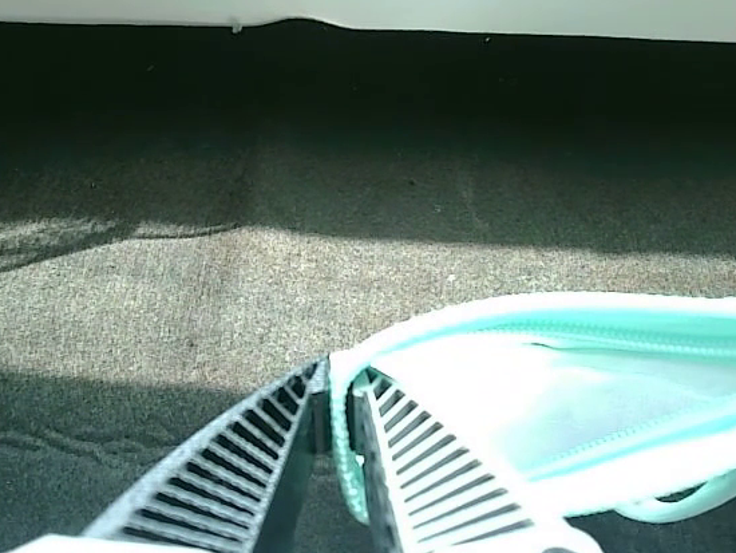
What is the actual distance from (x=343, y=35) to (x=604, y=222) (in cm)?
19.4

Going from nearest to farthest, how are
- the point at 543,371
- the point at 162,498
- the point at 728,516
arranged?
the point at 162,498 < the point at 543,371 < the point at 728,516

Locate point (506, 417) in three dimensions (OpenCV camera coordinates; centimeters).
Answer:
(3.8, 3.9, 16.6)

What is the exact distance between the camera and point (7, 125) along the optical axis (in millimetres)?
375

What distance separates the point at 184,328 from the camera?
309mm

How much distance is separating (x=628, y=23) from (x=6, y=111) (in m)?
0.378

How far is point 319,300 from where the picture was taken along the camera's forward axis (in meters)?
0.309

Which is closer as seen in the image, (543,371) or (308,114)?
(543,371)

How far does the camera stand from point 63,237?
1.095 ft

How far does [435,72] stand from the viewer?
1.181 ft

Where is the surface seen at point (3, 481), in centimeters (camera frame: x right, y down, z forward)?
(-17.2, 9.6, 28.8)

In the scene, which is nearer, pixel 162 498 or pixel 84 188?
pixel 162 498

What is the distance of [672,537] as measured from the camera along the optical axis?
0.261 meters

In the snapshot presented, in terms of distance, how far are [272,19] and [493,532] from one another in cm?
37.2

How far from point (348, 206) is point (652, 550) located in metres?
0.219

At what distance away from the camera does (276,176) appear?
340 mm

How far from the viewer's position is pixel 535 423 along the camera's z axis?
6.54 inches
